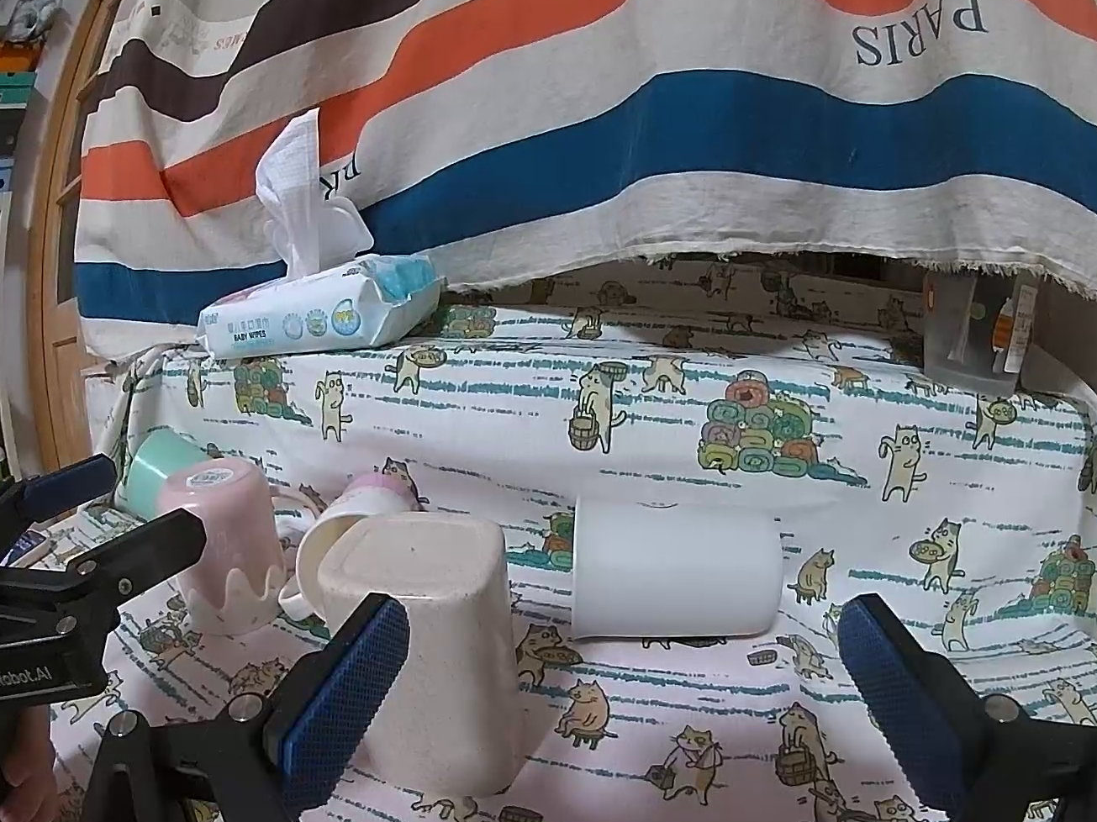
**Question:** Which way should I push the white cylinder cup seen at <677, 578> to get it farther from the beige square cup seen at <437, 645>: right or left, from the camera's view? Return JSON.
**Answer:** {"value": "right"}

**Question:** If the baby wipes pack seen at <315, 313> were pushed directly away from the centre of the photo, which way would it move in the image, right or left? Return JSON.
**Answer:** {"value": "left"}

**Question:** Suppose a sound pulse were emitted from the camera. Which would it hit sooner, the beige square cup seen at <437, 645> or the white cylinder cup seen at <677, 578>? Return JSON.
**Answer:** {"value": "the beige square cup"}

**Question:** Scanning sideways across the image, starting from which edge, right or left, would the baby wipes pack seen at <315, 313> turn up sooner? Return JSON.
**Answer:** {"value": "left"}

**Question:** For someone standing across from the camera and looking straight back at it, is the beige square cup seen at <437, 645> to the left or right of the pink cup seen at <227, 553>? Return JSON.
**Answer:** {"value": "left"}

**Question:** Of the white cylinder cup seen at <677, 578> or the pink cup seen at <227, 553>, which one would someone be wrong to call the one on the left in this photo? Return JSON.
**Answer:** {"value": "the white cylinder cup"}

